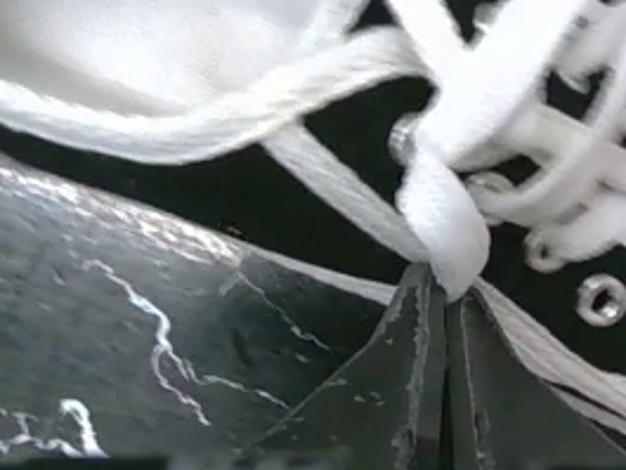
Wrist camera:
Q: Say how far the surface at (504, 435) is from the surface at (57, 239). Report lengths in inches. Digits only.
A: 5.6
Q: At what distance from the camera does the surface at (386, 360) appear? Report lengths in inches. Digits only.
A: 4.2
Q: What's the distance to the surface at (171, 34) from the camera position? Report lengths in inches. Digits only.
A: 6.7
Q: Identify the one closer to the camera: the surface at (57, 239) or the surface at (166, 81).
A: surface at (166, 81)
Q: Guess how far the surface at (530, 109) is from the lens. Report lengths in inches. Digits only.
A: 5.1
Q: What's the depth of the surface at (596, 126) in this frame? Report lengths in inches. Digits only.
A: 5.4
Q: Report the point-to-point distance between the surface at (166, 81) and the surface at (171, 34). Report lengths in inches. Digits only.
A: 0.3
